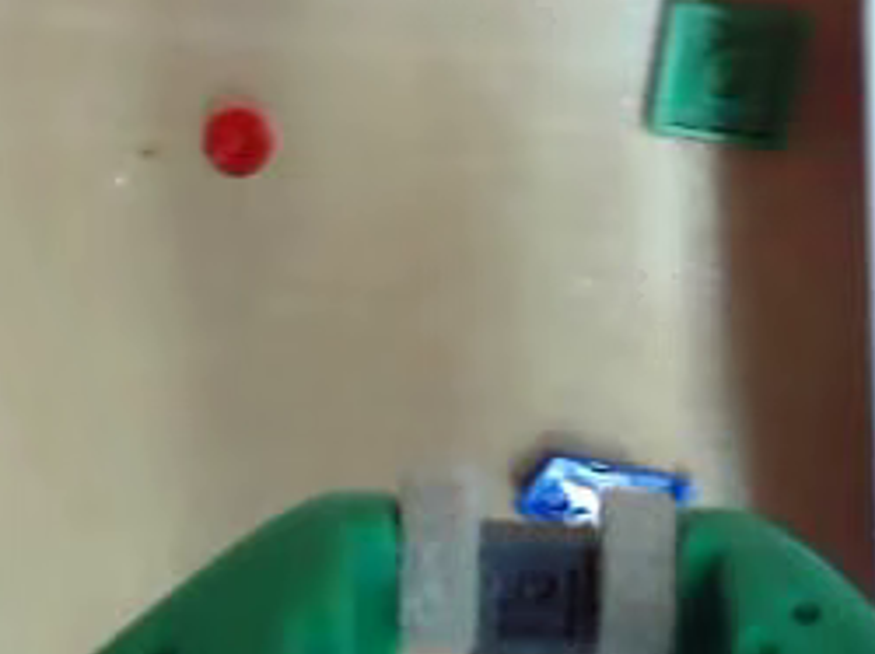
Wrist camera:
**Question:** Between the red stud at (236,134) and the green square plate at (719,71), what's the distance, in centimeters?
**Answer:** Estimated: 6.2 cm.

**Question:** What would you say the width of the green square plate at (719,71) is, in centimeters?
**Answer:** Around 1.8 cm, I'd say.

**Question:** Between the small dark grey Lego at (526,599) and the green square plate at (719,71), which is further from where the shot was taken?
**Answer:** It's the green square plate.

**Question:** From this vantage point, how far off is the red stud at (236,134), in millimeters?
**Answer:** Looks like 160 mm.

